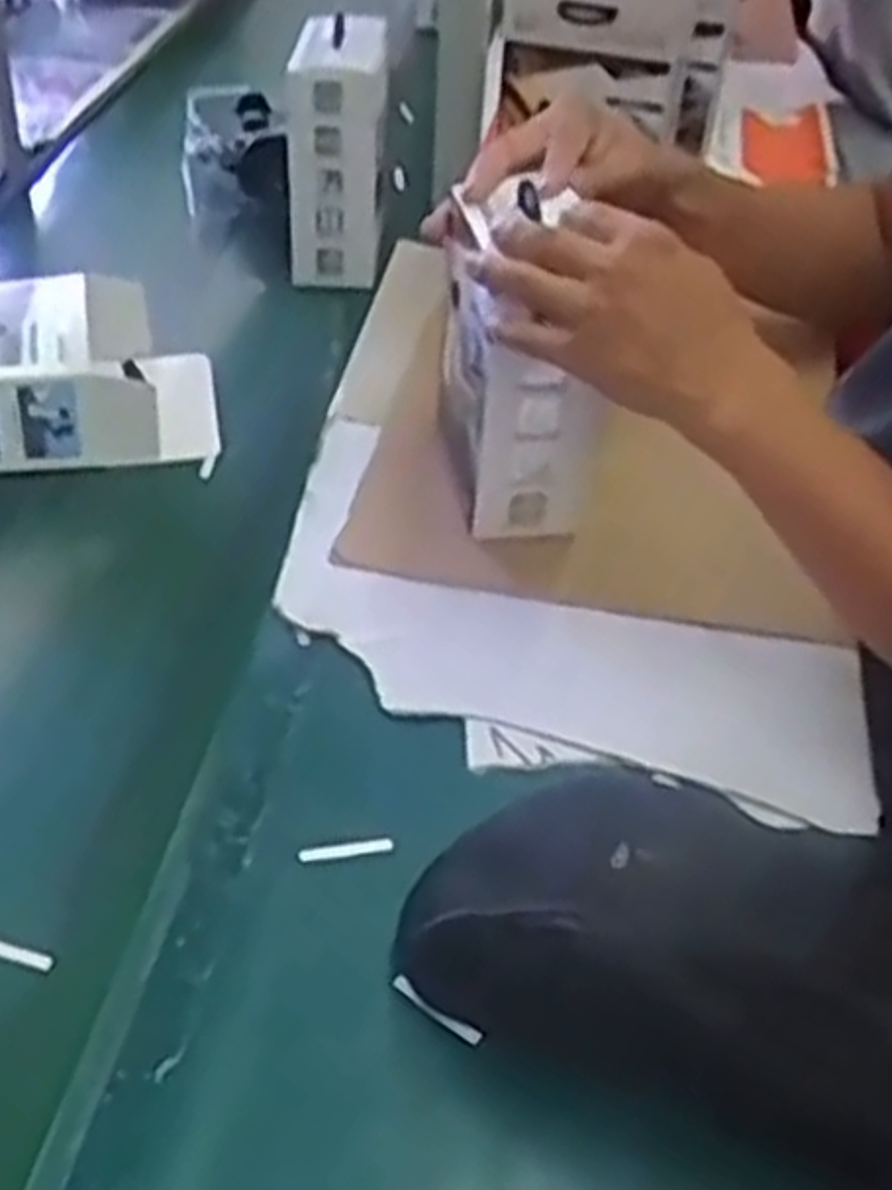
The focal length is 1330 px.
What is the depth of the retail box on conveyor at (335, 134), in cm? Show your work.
Opposite edges: (335, 12), (335, 288)
Actual span ≈ 22.5 cm
Span in pixels = 288 - 12 = 276 px
Distance from the camera = focal length * actual span / span in pixels = 1330 * 22.5 / 276 = 108.4 cm
